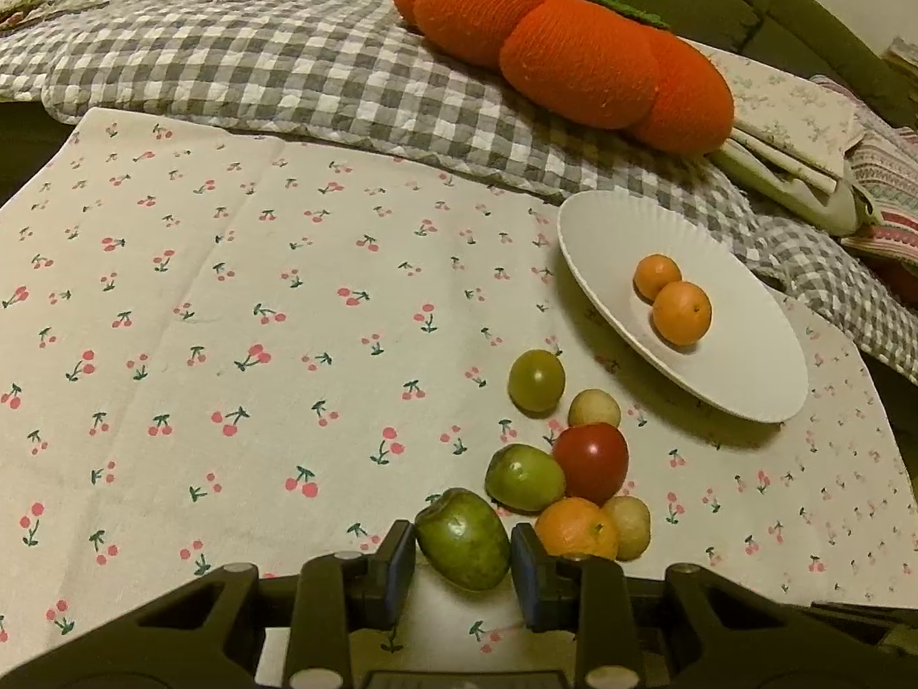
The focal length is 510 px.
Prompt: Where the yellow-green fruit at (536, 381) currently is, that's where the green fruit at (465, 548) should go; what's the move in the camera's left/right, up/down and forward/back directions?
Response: 3.4cm to the right / 5.5cm up / 9.5cm forward

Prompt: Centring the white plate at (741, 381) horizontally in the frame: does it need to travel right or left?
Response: left

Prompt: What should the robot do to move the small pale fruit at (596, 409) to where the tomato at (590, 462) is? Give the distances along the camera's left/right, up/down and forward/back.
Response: 0.9cm to the left / 2.4cm down / 2.6cm back

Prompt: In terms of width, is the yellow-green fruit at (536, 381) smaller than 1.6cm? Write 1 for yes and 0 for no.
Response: 0

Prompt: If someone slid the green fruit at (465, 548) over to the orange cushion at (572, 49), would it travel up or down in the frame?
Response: up

